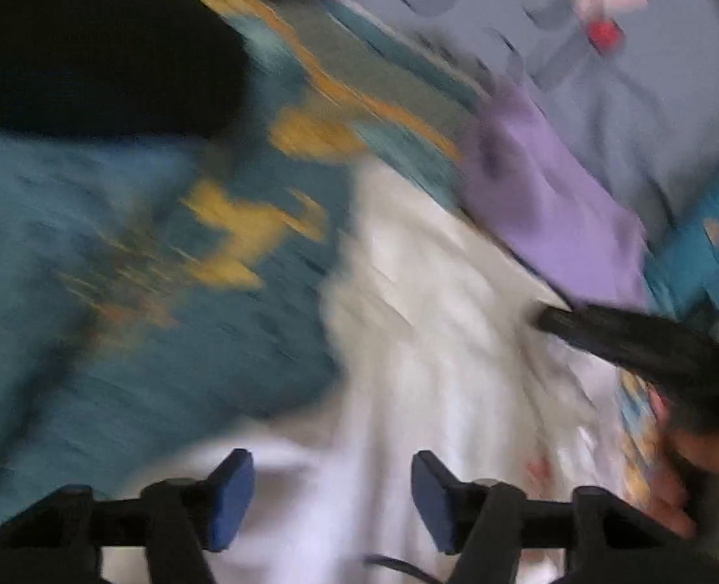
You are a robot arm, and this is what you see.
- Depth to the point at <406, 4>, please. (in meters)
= 0.519
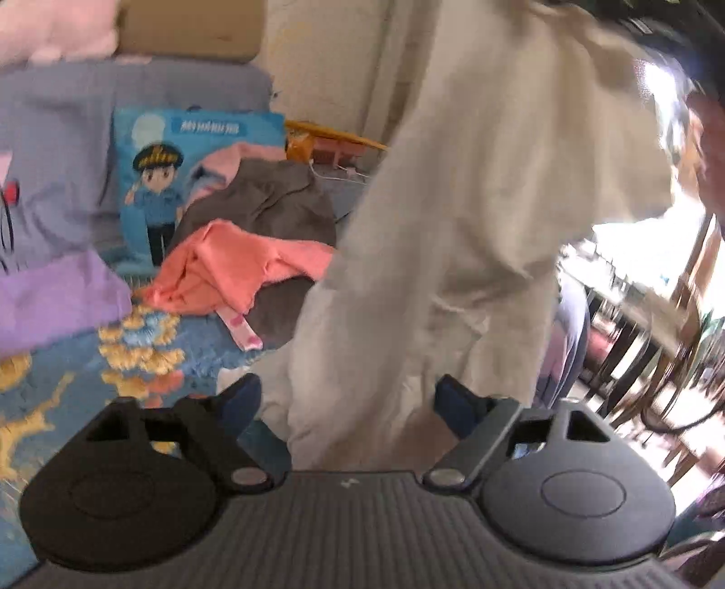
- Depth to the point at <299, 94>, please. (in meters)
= 1.054
